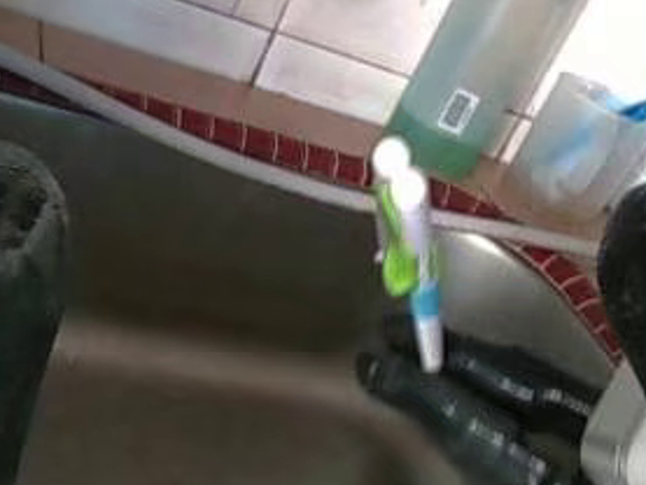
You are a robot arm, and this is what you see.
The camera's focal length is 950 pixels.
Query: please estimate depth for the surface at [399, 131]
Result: about 57.3 cm
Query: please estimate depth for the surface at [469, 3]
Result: about 53.6 cm
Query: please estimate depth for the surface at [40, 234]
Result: about 8.6 cm
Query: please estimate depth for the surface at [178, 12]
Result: about 52.9 cm
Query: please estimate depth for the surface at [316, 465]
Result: about 55.3 cm
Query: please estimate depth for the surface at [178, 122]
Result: about 48.2 cm
